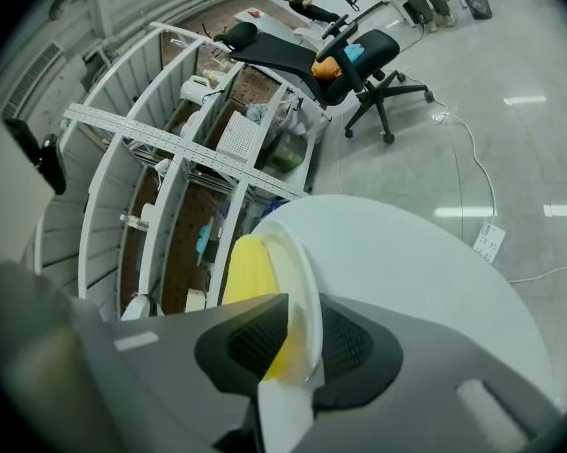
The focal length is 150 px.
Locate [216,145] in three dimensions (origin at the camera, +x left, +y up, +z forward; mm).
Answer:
(664, 776, 1320)

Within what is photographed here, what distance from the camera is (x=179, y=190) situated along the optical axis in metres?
1.038

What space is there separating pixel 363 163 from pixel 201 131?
1130 millimetres

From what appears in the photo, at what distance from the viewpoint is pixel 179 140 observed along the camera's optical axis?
2.280 feet

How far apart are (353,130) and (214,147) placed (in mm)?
1247

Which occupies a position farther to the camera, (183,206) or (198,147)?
(183,206)

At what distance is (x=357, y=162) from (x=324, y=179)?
0.977 feet

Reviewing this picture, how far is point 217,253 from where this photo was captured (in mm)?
891

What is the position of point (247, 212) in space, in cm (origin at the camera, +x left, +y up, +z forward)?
(35.5, 13.6, 147.7)

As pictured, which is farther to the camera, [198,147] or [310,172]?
[310,172]

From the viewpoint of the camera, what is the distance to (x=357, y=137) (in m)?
0.900

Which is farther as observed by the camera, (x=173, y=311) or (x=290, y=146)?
(x=173, y=311)

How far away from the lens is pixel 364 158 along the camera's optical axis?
81.4 centimetres

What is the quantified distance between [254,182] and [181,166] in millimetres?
444

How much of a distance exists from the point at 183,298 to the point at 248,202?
1.117 m

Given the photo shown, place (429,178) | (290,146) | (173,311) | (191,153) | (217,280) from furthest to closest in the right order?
1. (173,311)
2. (290,146)
3. (217,280)
4. (191,153)
5. (429,178)

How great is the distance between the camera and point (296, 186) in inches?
43.33

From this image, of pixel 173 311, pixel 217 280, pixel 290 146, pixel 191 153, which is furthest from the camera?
pixel 173 311

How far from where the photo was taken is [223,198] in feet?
4.650

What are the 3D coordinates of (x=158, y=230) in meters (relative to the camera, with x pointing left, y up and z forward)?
(0.681, -0.026, 0.714)

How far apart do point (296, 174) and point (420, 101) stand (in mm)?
983

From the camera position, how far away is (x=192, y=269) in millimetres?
1294

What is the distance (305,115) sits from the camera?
1.054 meters
